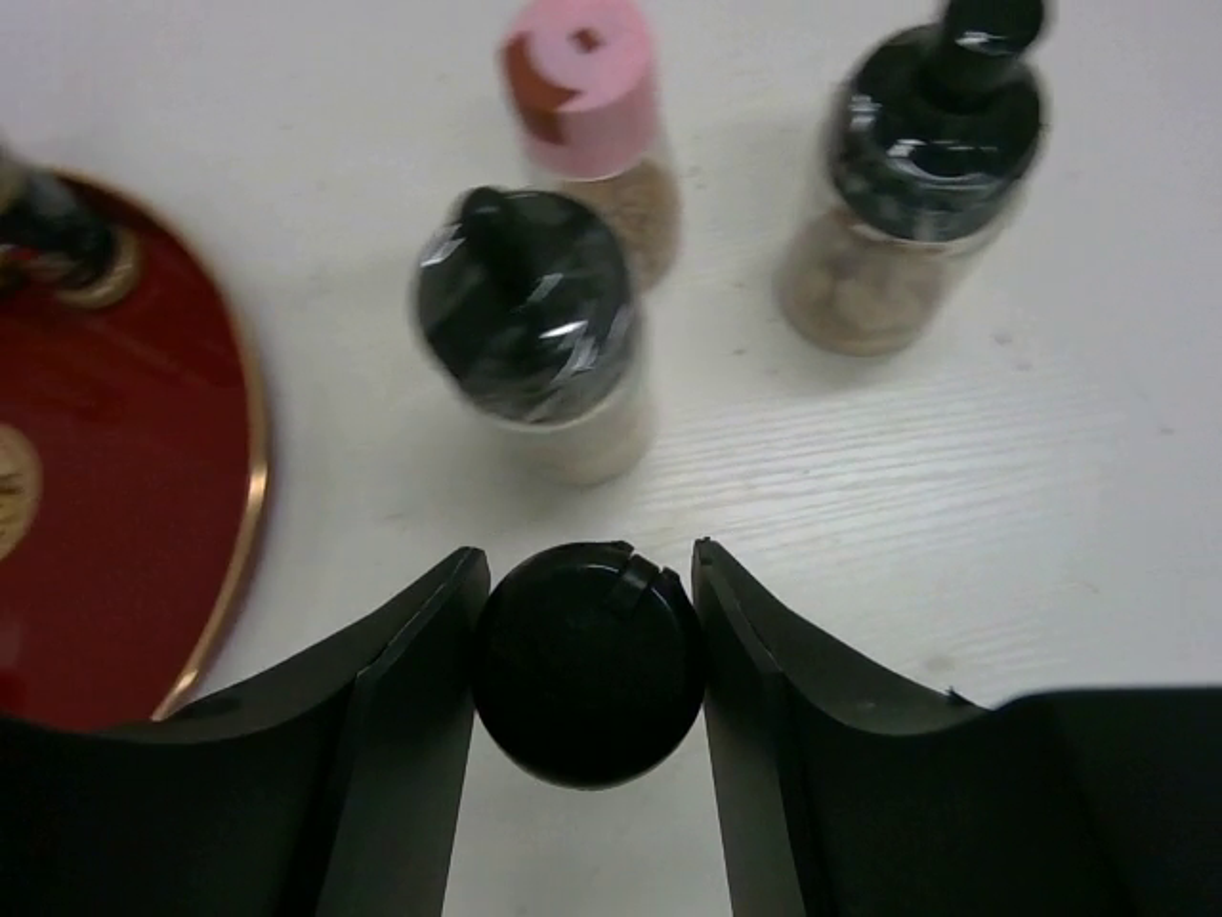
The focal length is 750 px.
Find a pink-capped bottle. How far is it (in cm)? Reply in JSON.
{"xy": [579, 62], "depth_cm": 22.1}
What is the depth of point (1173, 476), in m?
0.28
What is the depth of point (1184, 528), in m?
0.27
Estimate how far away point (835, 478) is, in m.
0.29
